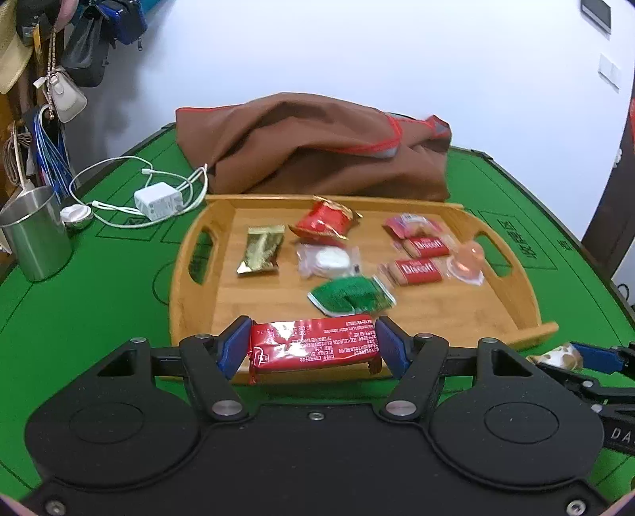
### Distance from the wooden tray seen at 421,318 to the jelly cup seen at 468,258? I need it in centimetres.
~10.0 cm

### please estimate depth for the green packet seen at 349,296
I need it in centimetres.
~23.6 cm

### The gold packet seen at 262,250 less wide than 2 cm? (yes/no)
no

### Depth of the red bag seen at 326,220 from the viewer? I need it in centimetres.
~30.9 cm

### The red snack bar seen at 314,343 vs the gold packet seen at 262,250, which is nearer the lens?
the red snack bar

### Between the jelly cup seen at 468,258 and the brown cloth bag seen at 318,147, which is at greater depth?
the brown cloth bag

